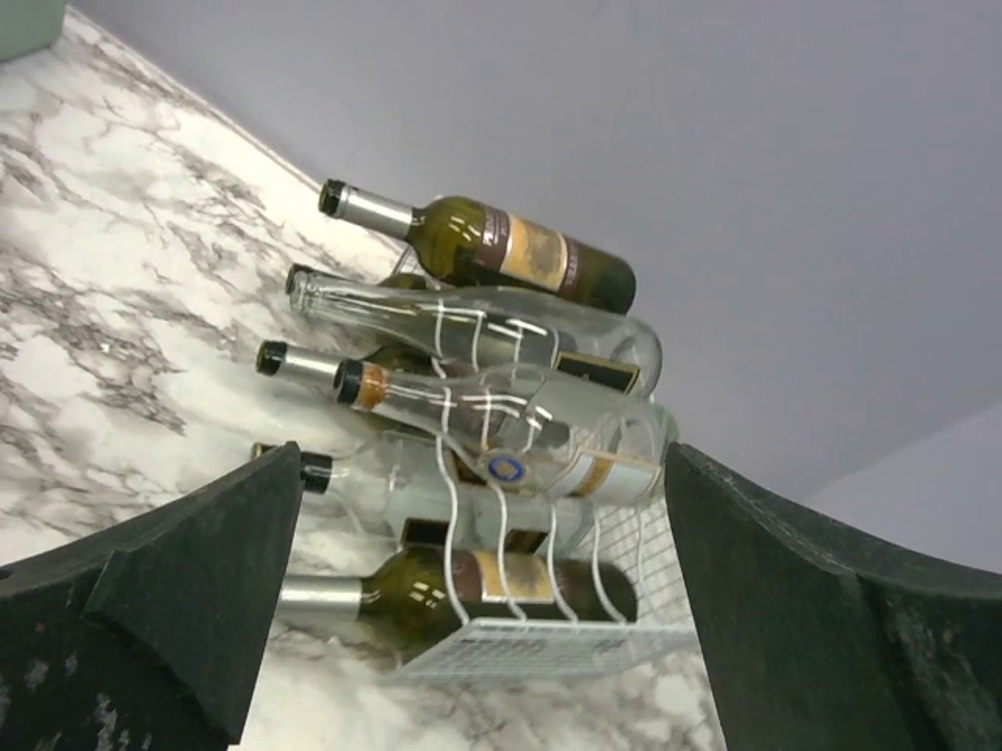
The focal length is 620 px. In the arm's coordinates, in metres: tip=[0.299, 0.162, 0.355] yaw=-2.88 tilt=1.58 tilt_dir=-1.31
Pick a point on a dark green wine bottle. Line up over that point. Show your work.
Dark green wine bottle: at (401, 603)
Where the gripper would land: (233, 729)
Offset right in the image ≈ 0.080 m
Offset up in the image ≈ 0.073 m
Image right, in the arm's axes = (cos(yaw), sin(yaw)) = (cos(-2.88), sin(-2.88)) = (-0.966, -0.259)
Image up, in the arm's axes = (-sin(yaw), cos(yaw)) = (0.259, -0.966)
Move = offset right × image right + offset up × image up = 0.080 × (-0.966, -0.259) + 0.073 × (0.259, -0.966) = (-0.058, -0.091) m
Target = tip + move = (0.299, 0.162) + (-0.058, -0.091) = (0.241, 0.071) m
Distance to move = √((-0.058)² + (-0.091)²) = 0.108 m
Lined up to begin with (within 0.02 m)? 0.108 ≥ 0.02, so no
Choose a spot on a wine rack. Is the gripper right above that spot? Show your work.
Wine rack: at (517, 648)
Where the gripper would land: (233, 729)
Offset right in the image ≈ 0.147 m
Offset up in the image ≈ 0.042 m
Image right, in the arm's axes = (cos(yaw), sin(yaw)) = (cos(-2.88), sin(-2.88)) = (-0.966, -0.259)
Image up, in the arm's axes = (-sin(yaw), cos(yaw)) = (0.259, -0.966)
Move = offset right × image right + offset up × image up = 0.147 × (-0.966, -0.259) + 0.042 × (0.259, -0.966) = (-0.131, -0.079) m
Target = tip + move = (0.299, 0.162) + (-0.131, -0.079) = (0.168, 0.083) m
Distance to move = √((-0.131)² + (-0.079)²) = 0.153 m
Lined up (within 0.02 m)? 0.153 ≥ 0.02, so no
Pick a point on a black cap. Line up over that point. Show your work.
Black cap: at (270, 360)
Where the gripper would land: (233, 729)
Offset right in the image ≈ -0.047 m (as if seen from straight overhead; perspective puts the point's pixel right of the landing spot)
Offset up in the image ≈ 0.237 m
Image right, in the arm's axes = (cos(yaw), sin(yaw)) = (cos(-2.88), sin(-2.88)) = (-0.966, -0.259)
Image up, in the arm's axes = (-sin(yaw), cos(yaw)) = (0.259, -0.966)
Move = offset right × image right + offset up × image up = -0.047 × (-0.966, -0.259) + 0.237 × (0.259, -0.966) = (0.107, -0.217) m
Target = tip + move = (0.299, 0.162) + (0.107, -0.217) = (0.406, -0.055) m
Distance to move = √(0.107² + (-0.217)²) = 0.242 m
Lined up to begin with (within 0.02 m)? 0.242 ≥ 0.02, so no
